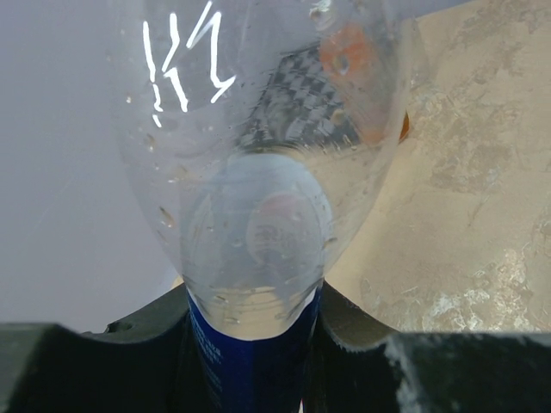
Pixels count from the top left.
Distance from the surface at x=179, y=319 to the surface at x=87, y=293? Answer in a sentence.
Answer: Taking depth into account, the surface at x=87, y=293 and the surface at x=179, y=319 are 58.1 centimeters apart.
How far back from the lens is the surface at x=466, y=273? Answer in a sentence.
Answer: The image puts the surface at x=466, y=273 at a depth of 34.7 centimeters.
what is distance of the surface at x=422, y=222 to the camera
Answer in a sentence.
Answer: From the look of it, the surface at x=422, y=222 is 40.6 centimeters from the camera.
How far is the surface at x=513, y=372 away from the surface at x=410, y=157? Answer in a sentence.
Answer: The surface at x=410, y=157 lies at a distance from the surface at x=513, y=372 of about 47.5 centimeters.
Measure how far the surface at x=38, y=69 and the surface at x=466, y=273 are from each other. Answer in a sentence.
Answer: Between the surface at x=38, y=69 and the surface at x=466, y=273, the distance is 63.4 centimeters.
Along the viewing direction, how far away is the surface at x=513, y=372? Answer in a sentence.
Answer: The surface at x=513, y=372 has a depth from the camera of 3.2 centimeters.
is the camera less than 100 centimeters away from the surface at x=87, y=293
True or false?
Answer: true
